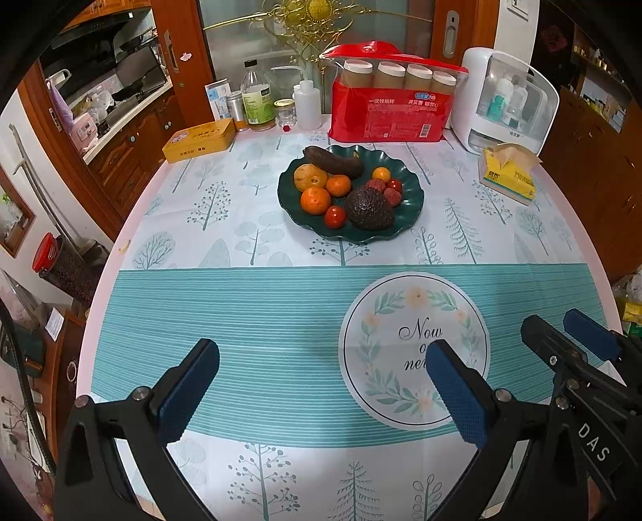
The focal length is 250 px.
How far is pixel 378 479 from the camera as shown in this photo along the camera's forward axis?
190mm

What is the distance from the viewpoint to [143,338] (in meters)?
0.280

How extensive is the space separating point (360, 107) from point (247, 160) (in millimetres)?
258

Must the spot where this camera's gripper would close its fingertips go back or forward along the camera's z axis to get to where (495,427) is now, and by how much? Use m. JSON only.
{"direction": "back", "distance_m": 0.081}

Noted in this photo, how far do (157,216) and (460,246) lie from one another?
1.806 ft

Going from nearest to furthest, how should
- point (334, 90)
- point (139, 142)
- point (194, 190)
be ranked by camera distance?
1. point (334, 90)
2. point (194, 190)
3. point (139, 142)

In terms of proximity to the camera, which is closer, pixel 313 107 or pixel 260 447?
pixel 260 447

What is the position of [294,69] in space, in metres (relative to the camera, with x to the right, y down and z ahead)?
(-0.060, -0.485, 0.443)

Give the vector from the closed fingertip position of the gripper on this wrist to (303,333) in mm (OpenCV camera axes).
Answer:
(-19, 38, 154)

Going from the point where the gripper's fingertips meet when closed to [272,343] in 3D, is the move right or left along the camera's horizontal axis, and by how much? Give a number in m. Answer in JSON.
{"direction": "left", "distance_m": 0.055}

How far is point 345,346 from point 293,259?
0.450 feet

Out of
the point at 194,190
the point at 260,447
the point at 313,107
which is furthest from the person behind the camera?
the point at 313,107

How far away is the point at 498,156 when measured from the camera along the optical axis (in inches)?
14.60

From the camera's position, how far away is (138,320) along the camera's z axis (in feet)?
0.969

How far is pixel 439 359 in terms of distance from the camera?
93 millimetres

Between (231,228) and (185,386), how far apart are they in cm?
33.2

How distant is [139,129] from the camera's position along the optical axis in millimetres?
1056

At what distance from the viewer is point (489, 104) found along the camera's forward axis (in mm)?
424

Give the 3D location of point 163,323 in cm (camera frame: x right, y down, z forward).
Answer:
(-22.1, 7.3, 29.3)

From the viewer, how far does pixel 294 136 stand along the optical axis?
52.0 centimetres

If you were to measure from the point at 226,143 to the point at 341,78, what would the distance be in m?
0.306

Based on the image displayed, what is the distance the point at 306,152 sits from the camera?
0.328 meters

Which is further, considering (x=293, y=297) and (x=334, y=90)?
(x=334, y=90)

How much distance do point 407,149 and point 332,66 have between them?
248mm

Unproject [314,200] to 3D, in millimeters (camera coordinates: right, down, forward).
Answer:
(-8, -102, 347)

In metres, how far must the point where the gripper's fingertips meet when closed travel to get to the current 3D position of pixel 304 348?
0.155

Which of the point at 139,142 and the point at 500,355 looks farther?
the point at 139,142
